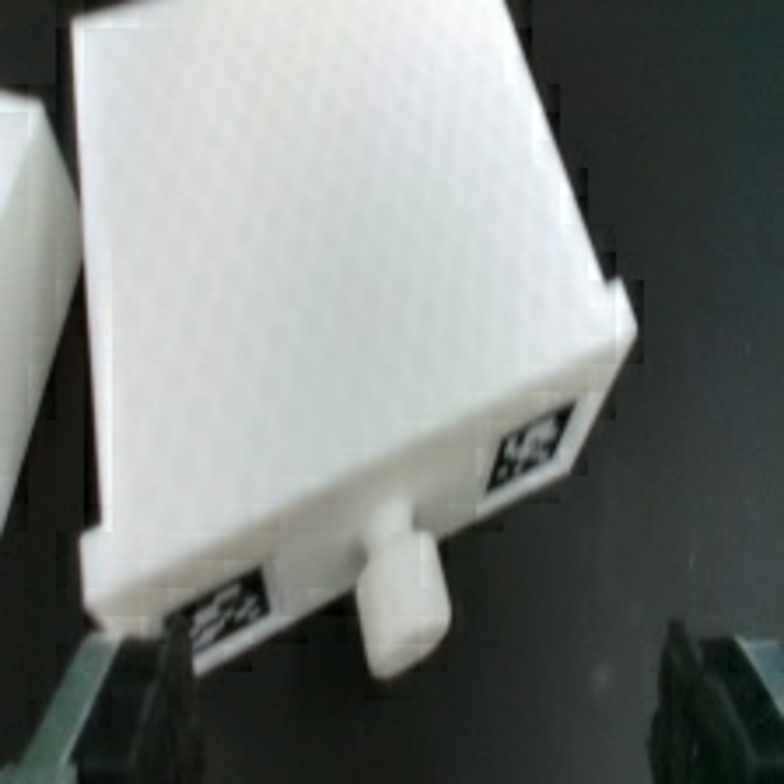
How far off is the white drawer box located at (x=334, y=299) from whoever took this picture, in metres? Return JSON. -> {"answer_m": 0.118}
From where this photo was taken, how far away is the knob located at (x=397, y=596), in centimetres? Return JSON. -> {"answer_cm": 11.8}
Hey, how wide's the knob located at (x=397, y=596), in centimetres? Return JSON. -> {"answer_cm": 2.0}
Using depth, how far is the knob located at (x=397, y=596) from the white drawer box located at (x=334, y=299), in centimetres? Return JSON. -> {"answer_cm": 3.8}
